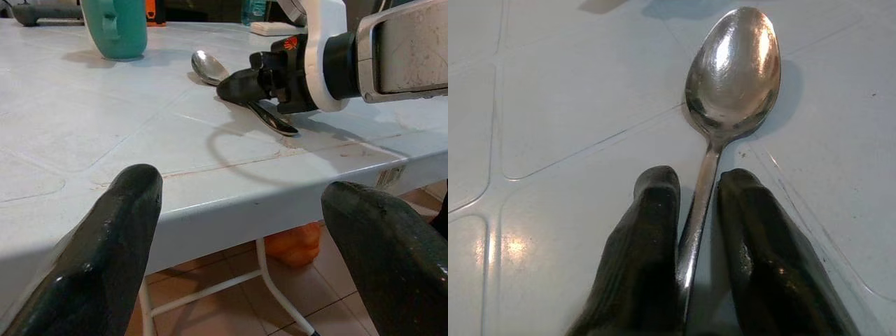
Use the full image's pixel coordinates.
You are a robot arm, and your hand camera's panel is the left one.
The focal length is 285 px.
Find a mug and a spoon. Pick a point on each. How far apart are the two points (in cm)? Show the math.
Mug: at (113, 28), depth ≈ 34.7 cm
Spoon: at (207, 66), depth ≈ 32.4 cm
Offset across the image ≈ 12.9 cm
Depth offset = 34.7 - 32.4 = 2.3 cm
Total distance = sqrt(offset across the image^2 + depth offset^2) = sqrt(12.9^2 + 2.3^2) = 13.1 cm
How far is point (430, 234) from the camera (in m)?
0.064
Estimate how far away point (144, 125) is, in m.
0.231
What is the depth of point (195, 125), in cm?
23.8
